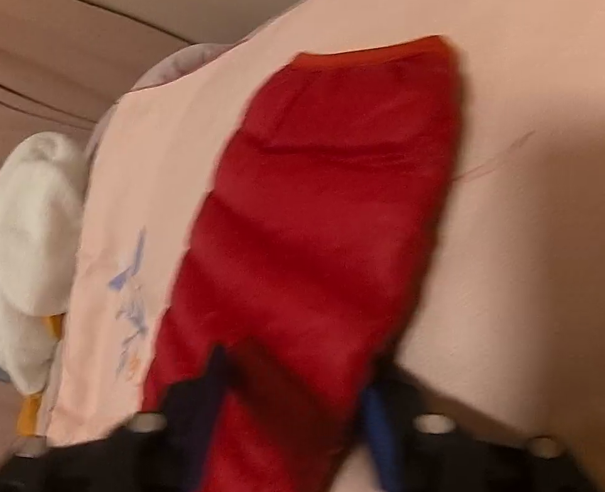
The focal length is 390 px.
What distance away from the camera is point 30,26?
84.6 centimetres

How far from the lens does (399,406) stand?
0.290ft

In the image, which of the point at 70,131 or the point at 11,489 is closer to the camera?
the point at 11,489

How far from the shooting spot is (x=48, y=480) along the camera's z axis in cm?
5.8

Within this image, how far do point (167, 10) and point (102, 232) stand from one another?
2.741ft

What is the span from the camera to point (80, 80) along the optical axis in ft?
3.275

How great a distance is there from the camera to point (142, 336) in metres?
0.298

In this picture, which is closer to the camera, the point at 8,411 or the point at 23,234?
the point at 23,234

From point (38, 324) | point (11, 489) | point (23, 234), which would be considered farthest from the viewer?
point (38, 324)

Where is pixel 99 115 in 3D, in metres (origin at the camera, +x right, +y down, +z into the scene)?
(-0.642, -0.420, 1.062)

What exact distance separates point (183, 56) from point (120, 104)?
11.4 centimetres

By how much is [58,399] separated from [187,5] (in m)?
1.014

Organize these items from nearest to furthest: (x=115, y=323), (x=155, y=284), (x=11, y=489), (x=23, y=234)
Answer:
(x=11, y=489)
(x=155, y=284)
(x=115, y=323)
(x=23, y=234)

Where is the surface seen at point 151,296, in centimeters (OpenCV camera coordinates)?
(-12.2, 4.1, 29.4)

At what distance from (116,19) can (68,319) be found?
102.1cm

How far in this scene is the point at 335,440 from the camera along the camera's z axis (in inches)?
3.96

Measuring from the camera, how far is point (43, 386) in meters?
0.612

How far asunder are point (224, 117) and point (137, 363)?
21.1 cm

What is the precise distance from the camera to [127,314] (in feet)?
1.204

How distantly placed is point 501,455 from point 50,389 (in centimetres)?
70.5

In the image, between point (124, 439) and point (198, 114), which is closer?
point (124, 439)

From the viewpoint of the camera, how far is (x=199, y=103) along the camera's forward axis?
0.989 ft

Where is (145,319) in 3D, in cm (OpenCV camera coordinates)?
(-13.1, 6.1, 30.0)
